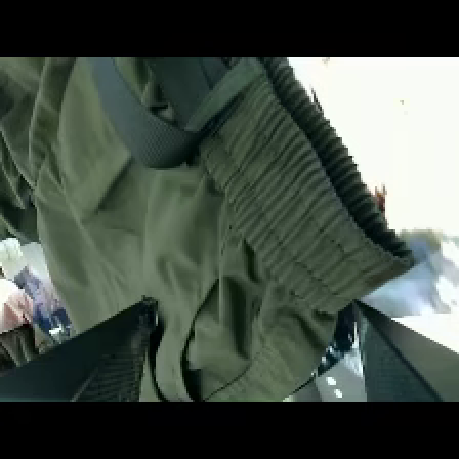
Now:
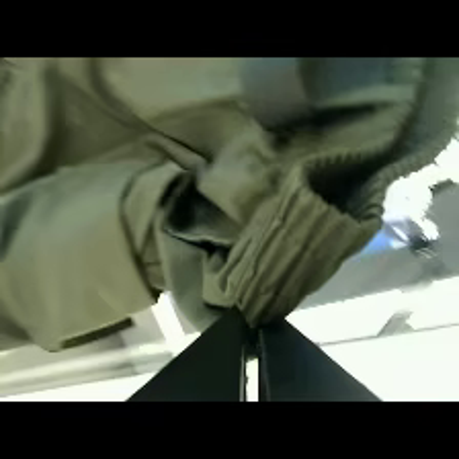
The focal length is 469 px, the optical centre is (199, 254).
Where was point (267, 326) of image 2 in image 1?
on the gripper
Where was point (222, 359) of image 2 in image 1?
on the gripper
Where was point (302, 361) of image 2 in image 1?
on the gripper
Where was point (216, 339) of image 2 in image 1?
on the gripper
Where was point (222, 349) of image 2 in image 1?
on the gripper
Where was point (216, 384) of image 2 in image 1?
on the gripper
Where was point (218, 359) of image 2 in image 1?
on the gripper
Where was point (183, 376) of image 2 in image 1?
on the gripper
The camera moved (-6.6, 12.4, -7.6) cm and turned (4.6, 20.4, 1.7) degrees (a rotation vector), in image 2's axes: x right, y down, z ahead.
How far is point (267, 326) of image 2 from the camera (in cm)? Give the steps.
Same point in image 1: it moves with the camera, so can't triangulate
Estimated depth: about 13.9 cm
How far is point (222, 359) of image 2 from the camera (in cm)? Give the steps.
Same point in image 1: it moves with the camera, so can't triangulate
Estimated depth: about 11.7 cm
